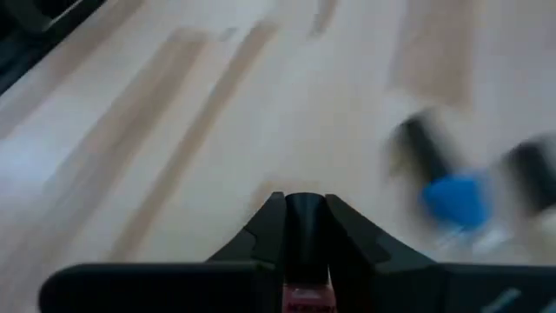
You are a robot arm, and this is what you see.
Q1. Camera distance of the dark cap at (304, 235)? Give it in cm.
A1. About 8.9 centimetres.

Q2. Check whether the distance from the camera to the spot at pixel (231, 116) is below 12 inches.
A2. Yes.

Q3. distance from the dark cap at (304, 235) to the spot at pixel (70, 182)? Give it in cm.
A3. About 11.1 centimetres.

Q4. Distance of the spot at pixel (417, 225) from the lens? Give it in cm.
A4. About 12.3 centimetres.

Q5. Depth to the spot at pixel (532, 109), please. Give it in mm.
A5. About 157 millimetres.

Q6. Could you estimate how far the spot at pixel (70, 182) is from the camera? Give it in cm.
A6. About 12.7 centimetres.

